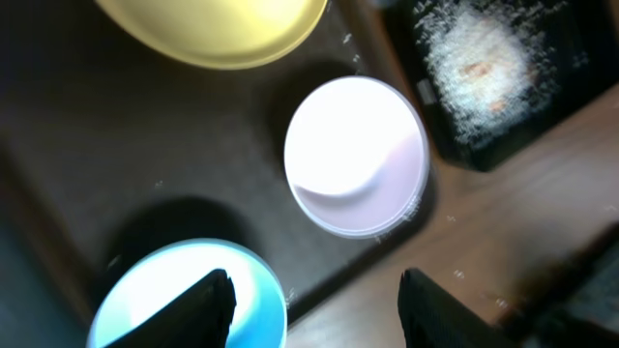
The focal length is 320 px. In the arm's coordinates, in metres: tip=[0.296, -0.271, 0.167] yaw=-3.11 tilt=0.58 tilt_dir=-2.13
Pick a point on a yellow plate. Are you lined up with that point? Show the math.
Yellow plate: pixel (222, 34)
Where the gripper would land: (238, 220)
Gap right in the image ≈ -0.015 m
Gap up in the image ≈ 0.146 m
Image right, in the arm's axes = (cos(yaw), sin(yaw)) = (cos(-3.11), sin(-3.11)) = (-1.000, -0.032)
Image up, in the arm's axes = (-sin(yaw), cos(yaw)) = (0.032, -1.000)
Move = gap right × image right + gap up × image up = -0.015 × (-1.000, -0.032) + 0.146 × (0.032, -1.000) = (0.020, -0.146) m
New position = tip + move = (0.296, -0.271) + (0.020, -0.146) = (0.316, -0.417) m
Length of the move = √(0.020² + (-0.146)²) = 0.147 m
Lined up (within 0.02 m)? 0.147 ≥ 0.02, so no
